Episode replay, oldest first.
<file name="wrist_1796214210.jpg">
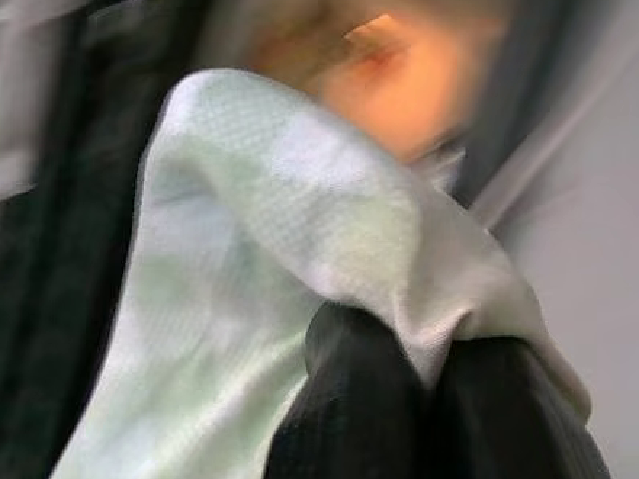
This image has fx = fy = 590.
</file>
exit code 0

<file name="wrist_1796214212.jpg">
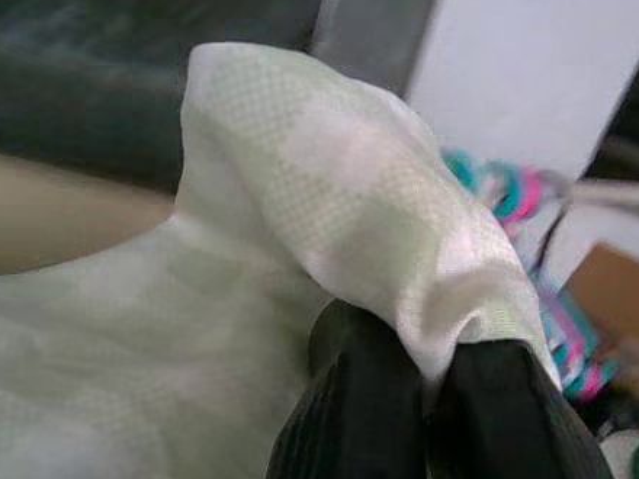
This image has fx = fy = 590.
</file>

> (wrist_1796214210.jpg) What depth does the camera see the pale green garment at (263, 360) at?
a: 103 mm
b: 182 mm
a
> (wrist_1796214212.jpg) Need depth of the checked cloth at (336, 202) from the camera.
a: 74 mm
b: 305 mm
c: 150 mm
a
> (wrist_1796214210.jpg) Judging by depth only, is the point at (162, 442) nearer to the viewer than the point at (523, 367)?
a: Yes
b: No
b
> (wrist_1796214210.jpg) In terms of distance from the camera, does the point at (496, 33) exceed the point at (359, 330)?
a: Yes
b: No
a
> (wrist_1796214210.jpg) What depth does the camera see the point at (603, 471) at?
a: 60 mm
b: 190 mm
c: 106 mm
a
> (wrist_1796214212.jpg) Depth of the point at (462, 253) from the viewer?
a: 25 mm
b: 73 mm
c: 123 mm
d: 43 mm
b
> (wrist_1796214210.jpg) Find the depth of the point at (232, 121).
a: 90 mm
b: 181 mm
a
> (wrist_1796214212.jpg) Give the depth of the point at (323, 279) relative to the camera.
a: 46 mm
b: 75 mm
b
